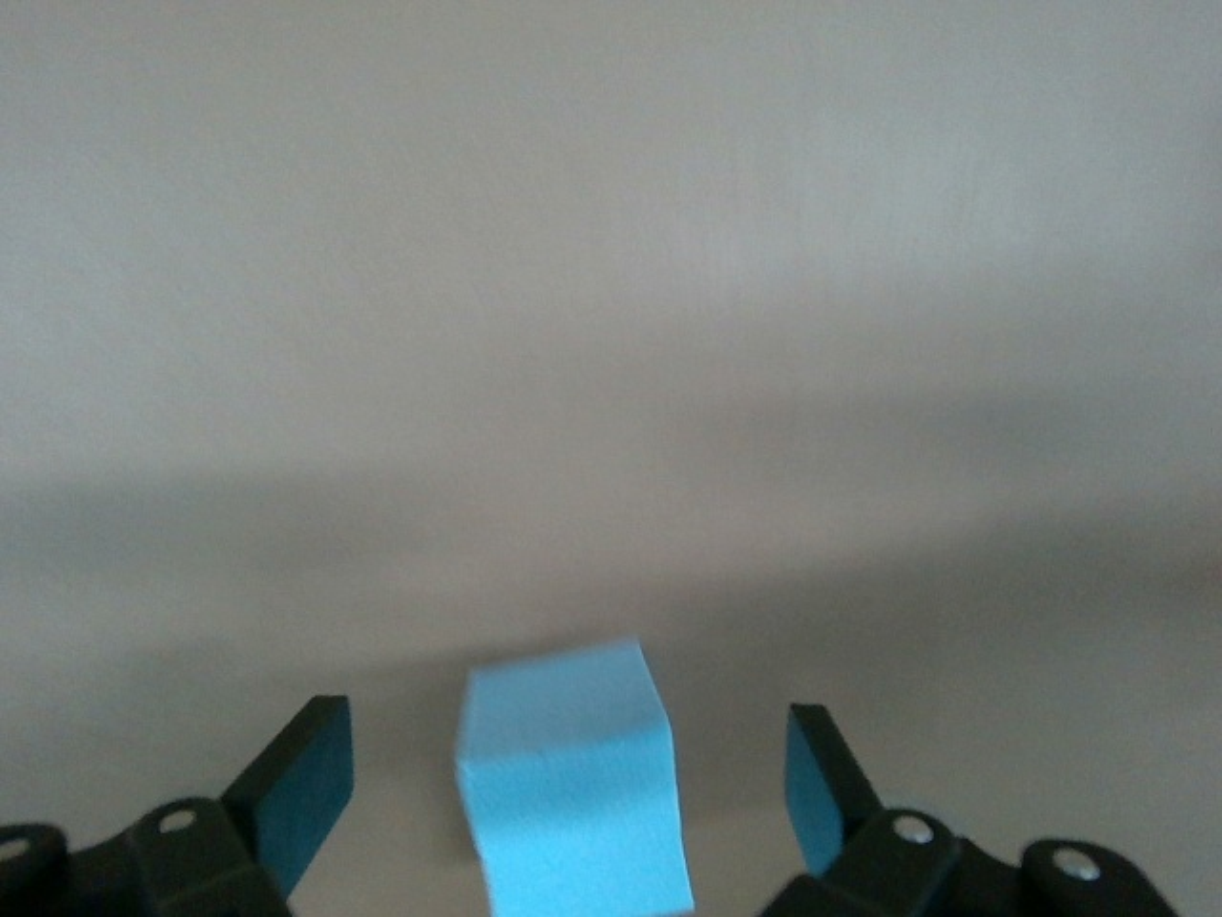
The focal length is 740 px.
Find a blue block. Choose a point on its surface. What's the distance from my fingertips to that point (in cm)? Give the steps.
Where the fingertips would meet: pixel (570, 746), depth ~ 16.4 cm
Blue block: pixel (569, 784), depth ~ 18.6 cm
Ahead = object depth - fingertip depth = 18.6 - 16.4 = 2.2 cm
Right of the fingertips ~ -0.2 cm
Down from the fingertips ~ 1.8 cm
Distance = sqrt(ahead**2 + right**2 + down**2) = sqrt(2.2**2 + (-0.2)**2 + 1.8**2) = 2.8 cm
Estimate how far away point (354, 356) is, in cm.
22.0
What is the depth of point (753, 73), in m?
0.222
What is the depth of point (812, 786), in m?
0.130
